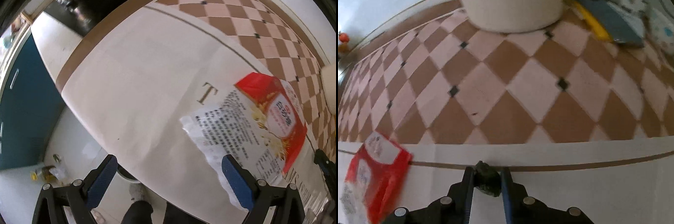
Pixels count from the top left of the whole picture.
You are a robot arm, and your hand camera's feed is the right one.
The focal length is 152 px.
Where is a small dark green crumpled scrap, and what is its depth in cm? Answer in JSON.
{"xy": [488, 179], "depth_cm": 11.1}
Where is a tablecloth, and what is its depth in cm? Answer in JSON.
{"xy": [586, 182], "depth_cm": 9.8}
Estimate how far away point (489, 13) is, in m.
0.134
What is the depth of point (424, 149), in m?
0.146
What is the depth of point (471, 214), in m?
0.116
